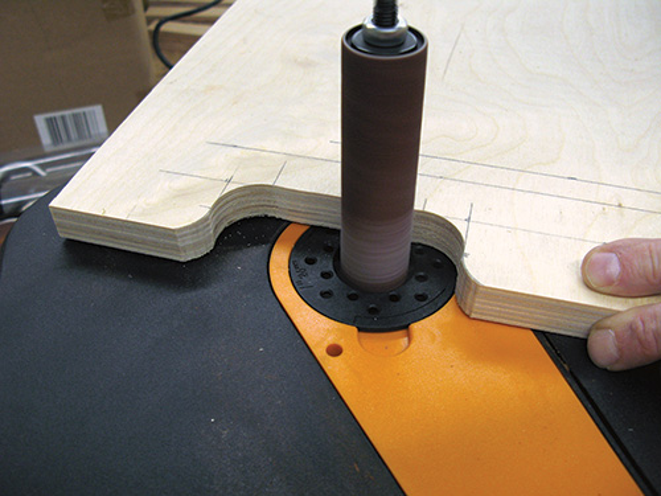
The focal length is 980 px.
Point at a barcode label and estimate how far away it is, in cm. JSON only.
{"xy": [72, 127], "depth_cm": 87.2}
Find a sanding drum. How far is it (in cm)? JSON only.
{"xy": [380, 156], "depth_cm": 45.8}
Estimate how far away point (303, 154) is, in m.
0.57
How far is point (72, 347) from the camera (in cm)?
50.1
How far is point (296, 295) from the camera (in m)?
0.52
